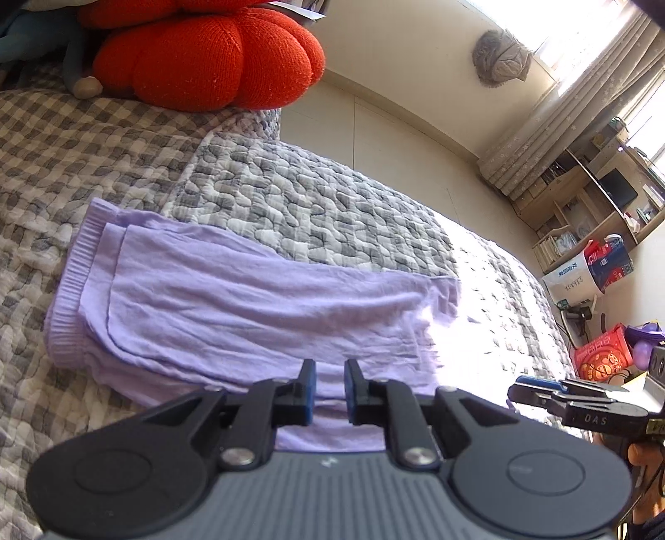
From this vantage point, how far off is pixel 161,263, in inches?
About 7.1 inches
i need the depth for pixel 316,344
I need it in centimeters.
About 20.8 centimeters
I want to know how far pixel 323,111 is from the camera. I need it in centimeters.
About 142.6 centimeters
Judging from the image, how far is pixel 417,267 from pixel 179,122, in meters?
About 0.324 meters
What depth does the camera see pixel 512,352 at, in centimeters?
About 32.4 centimeters
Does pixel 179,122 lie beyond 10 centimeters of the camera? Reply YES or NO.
YES
